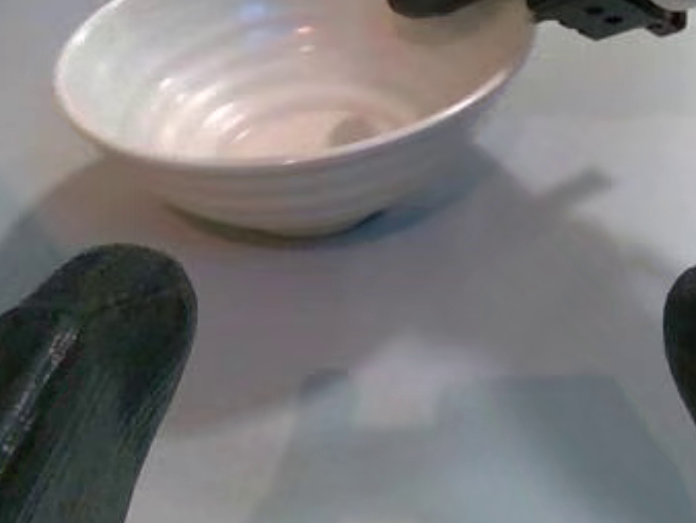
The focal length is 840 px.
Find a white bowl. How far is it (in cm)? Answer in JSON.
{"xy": [258, 85], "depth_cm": 33.7}
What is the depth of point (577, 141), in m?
0.319
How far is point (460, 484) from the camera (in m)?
0.212
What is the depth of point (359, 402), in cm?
23.6
